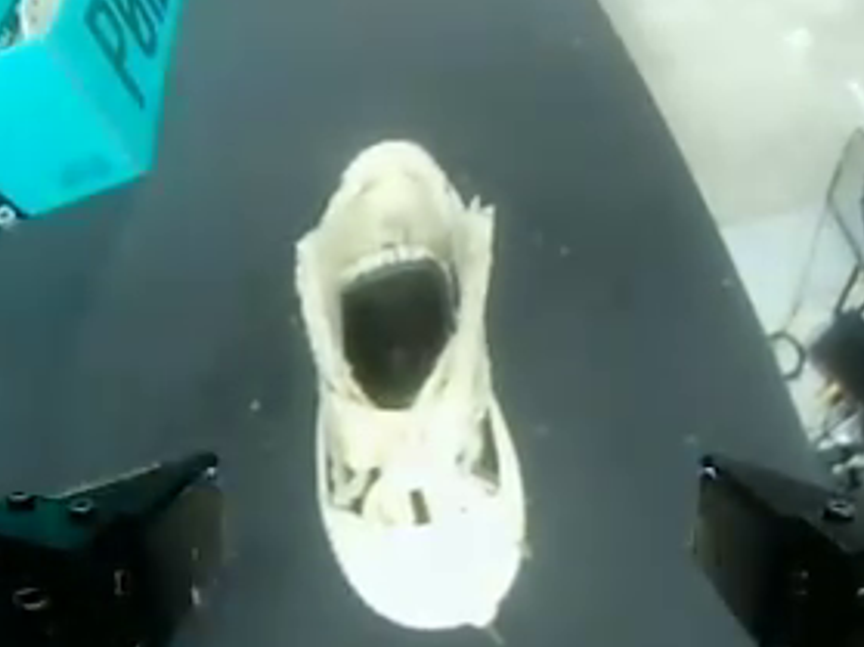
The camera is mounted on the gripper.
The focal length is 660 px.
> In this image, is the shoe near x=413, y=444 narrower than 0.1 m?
Yes.
